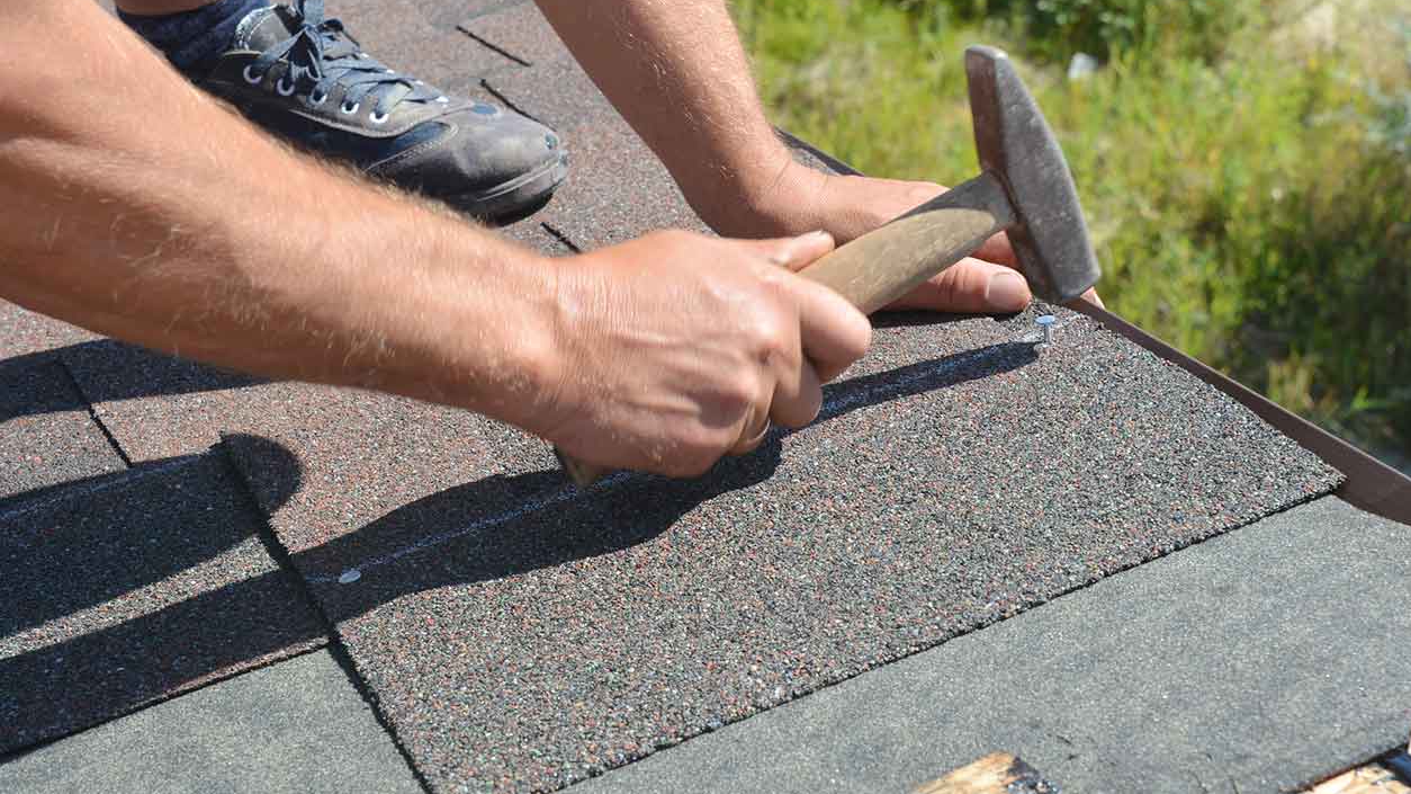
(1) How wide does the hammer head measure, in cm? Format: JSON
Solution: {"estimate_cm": 2.9}
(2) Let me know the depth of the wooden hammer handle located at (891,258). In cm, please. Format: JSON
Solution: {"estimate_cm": 101.8}
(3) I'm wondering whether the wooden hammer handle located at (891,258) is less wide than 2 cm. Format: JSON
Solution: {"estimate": false}
